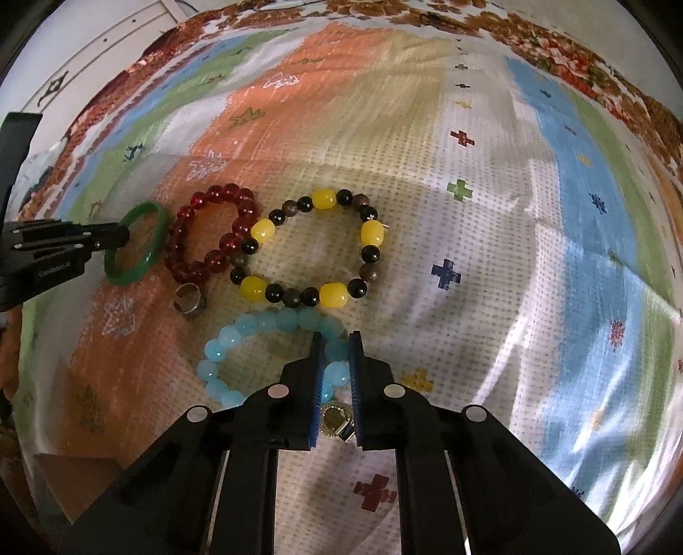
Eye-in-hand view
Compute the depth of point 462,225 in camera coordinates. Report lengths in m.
~0.13 meters
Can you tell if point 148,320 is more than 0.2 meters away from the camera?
no
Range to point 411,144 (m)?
~0.16 meters
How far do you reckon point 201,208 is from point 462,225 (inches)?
~7 inches
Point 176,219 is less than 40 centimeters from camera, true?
yes
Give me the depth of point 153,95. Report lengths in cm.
~28 centimeters
